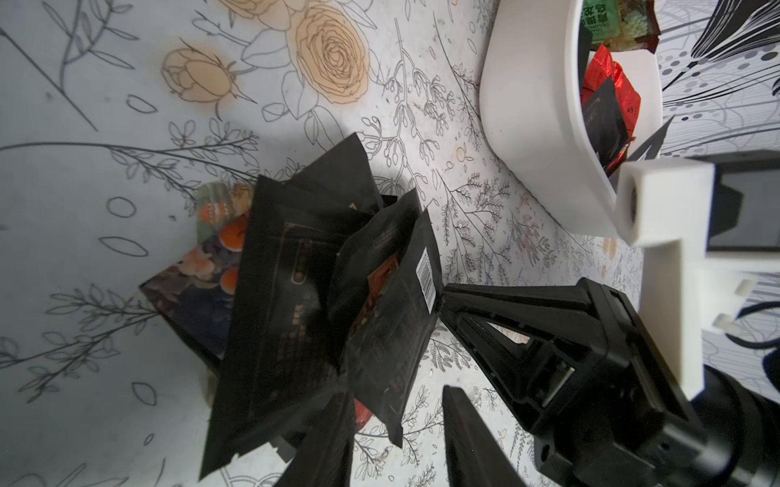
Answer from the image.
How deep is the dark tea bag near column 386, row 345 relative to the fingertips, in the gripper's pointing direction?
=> Along the gripper's pointing direction, the dark tea bag near column 386, row 345 lies ahead of the fingertips by 0.8 inches.
